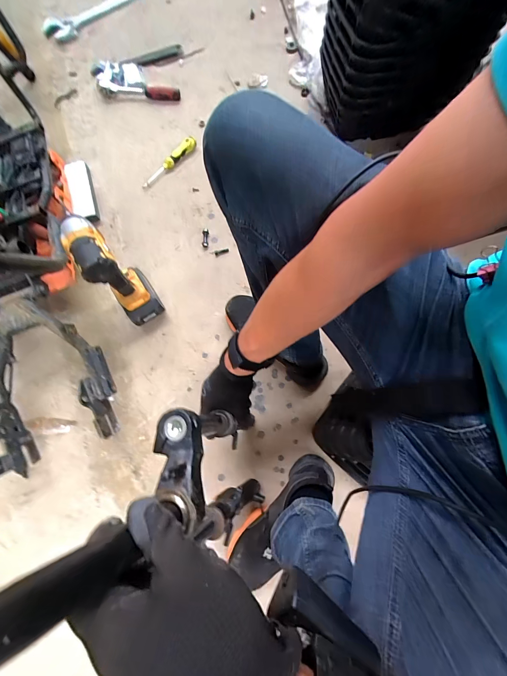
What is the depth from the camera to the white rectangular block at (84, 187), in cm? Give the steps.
Opposite edges: (79, 160), (92, 222)
Real size parallel to the image plane ≈ 17.7 cm
Size in the image = √((92 - 79)² + (222 - 160)²) = 63 px
Focal length ≈ 290 px
Depth = focal length · real size / size in the image = 290 · 17.7 / 63 = 81.5 cm
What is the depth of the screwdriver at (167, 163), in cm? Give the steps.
Opposite edges: (144, 189), (195, 139)
Real size parallel to the image plane ≈ 20.2 cm
Size in the image = √((195 - 144)² + (189 - 139)²) = 71 px
Depth = focal length · real size / size in the image = 290 · 20.2 / 71 = 82.5 cm
